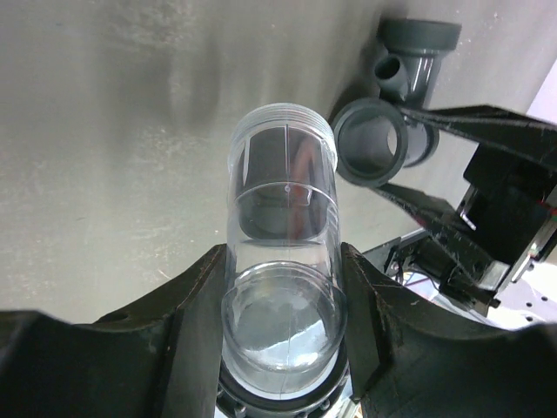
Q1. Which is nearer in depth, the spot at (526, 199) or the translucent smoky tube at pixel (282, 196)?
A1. The translucent smoky tube at pixel (282, 196)

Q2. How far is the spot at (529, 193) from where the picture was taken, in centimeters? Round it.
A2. 23 centimeters

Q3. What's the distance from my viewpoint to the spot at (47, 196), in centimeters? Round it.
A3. 18 centimeters

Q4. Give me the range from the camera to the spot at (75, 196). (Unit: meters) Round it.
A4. 0.19 meters

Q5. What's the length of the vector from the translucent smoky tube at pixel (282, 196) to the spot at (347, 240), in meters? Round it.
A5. 0.31 meters

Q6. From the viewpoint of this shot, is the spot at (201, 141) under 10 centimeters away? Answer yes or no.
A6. No

